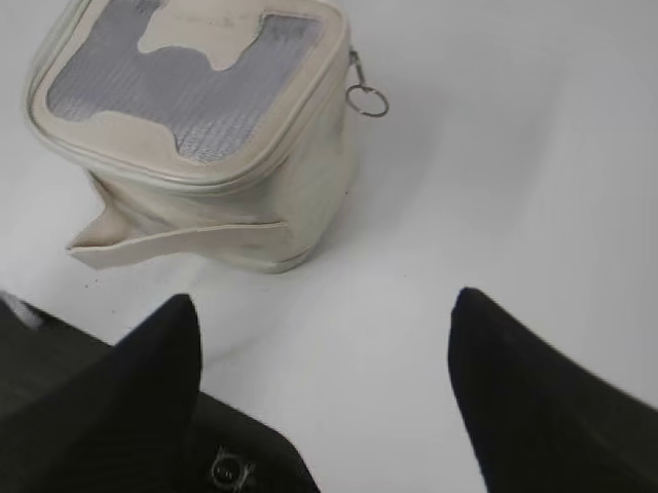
The distance between the lens and the bag at pixel <258, 196> is 26.3 cm.
Seen from the camera, pixel <207, 209> lies at a depth of 27.9 cm.
As for pixel <296, 149> and pixel <409, 184>, the farther away is pixel <409, 184>.
The picture puts pixel <520, 173> at a depth of 37.6 cm.
Along the camera's viewing axis, pixel <49, 227> is 40.4 cm out.
Looking through the camera, pixel <434, 421> is about 31.2 cm away.
